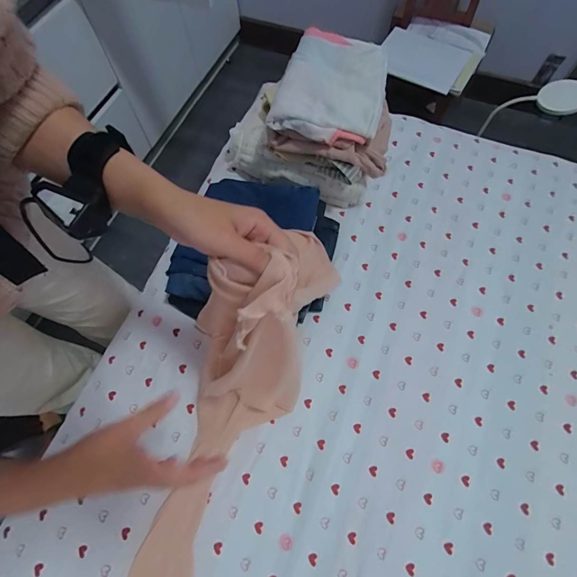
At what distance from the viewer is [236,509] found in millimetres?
563

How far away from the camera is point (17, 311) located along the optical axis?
0.614m

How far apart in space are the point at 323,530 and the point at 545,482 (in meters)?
0.362

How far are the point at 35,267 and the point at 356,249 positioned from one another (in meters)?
0.565

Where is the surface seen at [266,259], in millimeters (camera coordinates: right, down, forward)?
(-18, -23, 292)

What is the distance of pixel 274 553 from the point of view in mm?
541

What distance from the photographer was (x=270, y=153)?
725 mm

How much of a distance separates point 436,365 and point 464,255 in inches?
9.92

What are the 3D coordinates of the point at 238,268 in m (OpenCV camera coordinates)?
(-0.042, -0.017, 0.300)

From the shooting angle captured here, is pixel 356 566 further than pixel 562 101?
No

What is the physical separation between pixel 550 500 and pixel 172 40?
1.839m

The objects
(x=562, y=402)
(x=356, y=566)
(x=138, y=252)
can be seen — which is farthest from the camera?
(x=138, y=252)

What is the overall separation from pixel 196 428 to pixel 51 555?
270 mm

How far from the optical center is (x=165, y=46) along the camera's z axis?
4.827 ft

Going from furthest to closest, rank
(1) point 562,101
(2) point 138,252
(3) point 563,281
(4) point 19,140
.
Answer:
(2) point 138,252 > (1) point 562,101 > (3) point 563,281 > (4) point 19,140

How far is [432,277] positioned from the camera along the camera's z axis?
0.729m

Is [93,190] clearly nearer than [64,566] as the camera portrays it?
Yes

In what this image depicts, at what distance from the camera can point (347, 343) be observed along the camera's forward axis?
0.672m

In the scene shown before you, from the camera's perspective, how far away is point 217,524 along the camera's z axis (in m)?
0.554

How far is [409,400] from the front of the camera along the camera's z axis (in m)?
0.628

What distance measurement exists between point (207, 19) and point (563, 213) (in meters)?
1.512

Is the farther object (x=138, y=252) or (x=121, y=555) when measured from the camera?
(x=138, y=252)

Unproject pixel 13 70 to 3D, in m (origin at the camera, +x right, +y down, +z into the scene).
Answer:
(-0.224, -0.178, 0.292)
